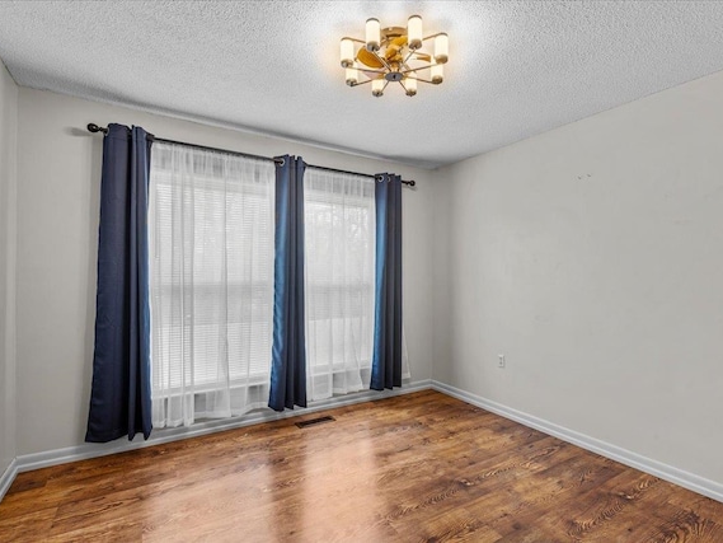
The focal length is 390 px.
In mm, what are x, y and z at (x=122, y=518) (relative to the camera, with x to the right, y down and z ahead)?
(-1215, 1258, 2063)

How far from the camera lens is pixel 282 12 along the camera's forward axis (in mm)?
1780

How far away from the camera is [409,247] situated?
4.19m

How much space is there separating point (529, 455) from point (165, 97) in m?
3.46

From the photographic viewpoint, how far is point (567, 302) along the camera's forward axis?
2.97 meters

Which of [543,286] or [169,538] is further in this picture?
[543,286]

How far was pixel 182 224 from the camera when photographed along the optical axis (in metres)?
2.95

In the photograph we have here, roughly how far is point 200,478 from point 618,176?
3353 mm

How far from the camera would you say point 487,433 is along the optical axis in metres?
3.07

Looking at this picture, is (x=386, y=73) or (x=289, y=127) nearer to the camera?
(x=386, y=73)

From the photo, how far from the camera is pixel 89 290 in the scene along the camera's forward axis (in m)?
2.71

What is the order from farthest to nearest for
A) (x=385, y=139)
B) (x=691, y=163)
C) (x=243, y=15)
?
1. (x=385, y=139)
2. (x=691, y=163)
3. (x=243, y=15)

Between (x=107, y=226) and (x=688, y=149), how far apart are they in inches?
145

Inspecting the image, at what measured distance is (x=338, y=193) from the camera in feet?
12.1

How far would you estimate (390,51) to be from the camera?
6.48 feet

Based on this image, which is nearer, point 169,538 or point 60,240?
point 169,538

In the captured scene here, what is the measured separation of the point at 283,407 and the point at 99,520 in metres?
1.43

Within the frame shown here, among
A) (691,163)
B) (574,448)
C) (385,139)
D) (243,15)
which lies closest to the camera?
(243,15)

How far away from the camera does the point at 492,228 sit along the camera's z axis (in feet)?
12.0

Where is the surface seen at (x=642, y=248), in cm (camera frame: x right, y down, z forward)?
(183, -15, 249)

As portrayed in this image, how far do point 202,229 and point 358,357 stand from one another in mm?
1801

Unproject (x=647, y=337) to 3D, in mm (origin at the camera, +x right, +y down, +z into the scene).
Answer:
(1846, 426, 2464)

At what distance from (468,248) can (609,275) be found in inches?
55.7
